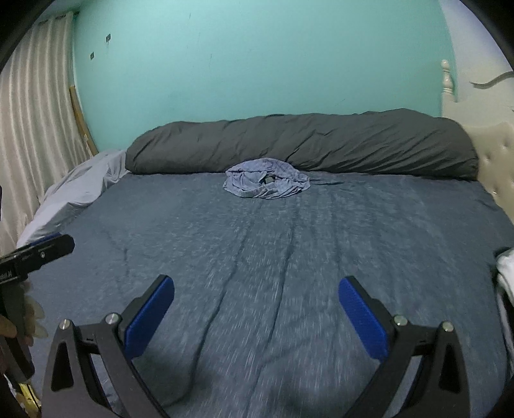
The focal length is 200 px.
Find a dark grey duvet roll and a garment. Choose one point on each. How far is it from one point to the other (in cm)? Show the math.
Dark grey duvet roll: at (398, 141), depth ≈ 53.5 cm
Garment: at (263, 177), depth ≈ 64.9 cm
Offset in the image plane ≈ 50.7 cm
Depth offset = 64.9 − 53.5 = 11.4 cm
Total distance = √(offset in the image plane² + depth offset²) = √(50.7² + 11.4²) = 52.0 cm
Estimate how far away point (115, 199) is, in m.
0.77
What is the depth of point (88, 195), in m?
0.82
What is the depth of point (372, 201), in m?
0.51
